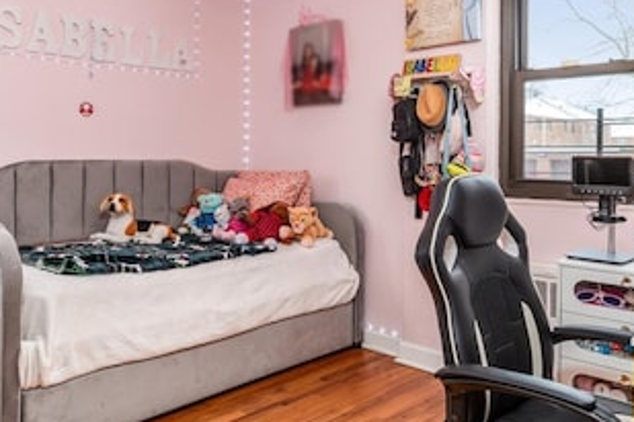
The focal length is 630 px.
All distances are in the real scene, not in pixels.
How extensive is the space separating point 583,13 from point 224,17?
7.37 feet

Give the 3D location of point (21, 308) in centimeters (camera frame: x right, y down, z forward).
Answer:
(-107, 35, 219)

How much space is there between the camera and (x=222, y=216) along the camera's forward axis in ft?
12.0

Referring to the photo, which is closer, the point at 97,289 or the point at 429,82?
the point at 97,289

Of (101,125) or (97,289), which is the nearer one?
(97,289)

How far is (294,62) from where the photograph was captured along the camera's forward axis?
4056 millimetres

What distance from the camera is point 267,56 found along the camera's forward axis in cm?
426

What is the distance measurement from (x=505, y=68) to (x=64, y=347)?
2.48 meters

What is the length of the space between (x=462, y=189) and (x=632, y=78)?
1.69 m

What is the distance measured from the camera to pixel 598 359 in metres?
2.28

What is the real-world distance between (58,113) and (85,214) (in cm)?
59

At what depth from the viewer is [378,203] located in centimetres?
376

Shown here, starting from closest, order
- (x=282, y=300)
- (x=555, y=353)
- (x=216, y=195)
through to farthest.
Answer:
(x=555, y=353)
(x=282, y=300)
(x=216, y=195)

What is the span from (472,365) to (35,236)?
2.45m

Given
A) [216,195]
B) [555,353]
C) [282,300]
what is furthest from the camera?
[216,195]

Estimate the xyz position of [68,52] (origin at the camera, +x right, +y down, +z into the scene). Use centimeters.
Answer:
(-141, -90, 334)

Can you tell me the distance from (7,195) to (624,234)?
2924 millimetres

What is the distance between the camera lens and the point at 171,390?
8.82 feet

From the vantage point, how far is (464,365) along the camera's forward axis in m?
1.60

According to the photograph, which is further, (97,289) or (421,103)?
(421,103)

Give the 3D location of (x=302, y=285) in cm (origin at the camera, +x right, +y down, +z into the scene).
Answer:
(-9, 38, 333)

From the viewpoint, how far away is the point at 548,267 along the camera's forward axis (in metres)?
3.13

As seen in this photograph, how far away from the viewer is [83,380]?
7.69ft
